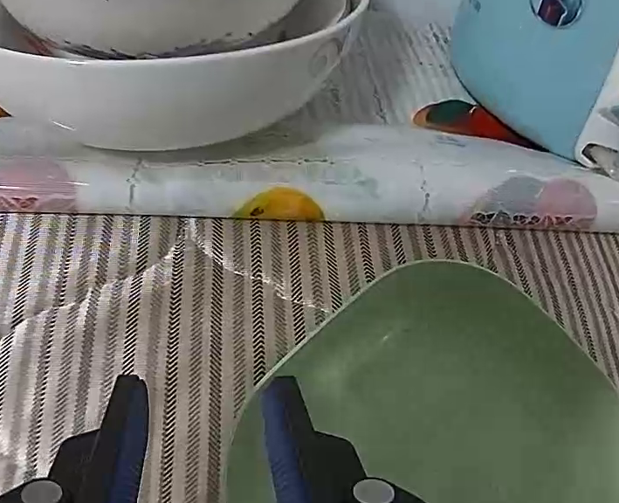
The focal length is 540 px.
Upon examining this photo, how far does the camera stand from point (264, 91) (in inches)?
7.36

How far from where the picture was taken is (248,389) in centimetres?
18.8

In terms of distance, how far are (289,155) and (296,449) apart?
158 millimetres

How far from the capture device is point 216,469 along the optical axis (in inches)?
6.70

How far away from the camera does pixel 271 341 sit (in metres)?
0.20

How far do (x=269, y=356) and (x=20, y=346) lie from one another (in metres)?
0.09

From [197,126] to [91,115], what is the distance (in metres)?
0.04

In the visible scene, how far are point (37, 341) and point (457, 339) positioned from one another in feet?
0.53

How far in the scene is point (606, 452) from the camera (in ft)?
0.57

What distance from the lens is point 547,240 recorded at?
25.9 centimetres

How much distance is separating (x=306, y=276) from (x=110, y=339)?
0.269 ft

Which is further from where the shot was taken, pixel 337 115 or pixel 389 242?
pixel 337 115

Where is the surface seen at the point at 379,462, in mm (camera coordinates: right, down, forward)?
(27, 73, 178)

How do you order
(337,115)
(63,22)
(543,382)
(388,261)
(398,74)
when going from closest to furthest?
(63,22), (543,382), (388,261), (337,115), (398,74)

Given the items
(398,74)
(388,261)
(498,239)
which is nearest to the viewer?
(388,261)

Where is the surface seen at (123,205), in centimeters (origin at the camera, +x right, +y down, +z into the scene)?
(-7.5, -1.9, 20.7)

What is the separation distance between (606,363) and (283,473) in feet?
0.66

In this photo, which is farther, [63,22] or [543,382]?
[543,382]

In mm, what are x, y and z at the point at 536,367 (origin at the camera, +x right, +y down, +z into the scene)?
(91, 44, 195)

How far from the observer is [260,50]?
0.17m

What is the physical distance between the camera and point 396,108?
29.2 centimetres

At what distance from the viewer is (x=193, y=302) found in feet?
0.67
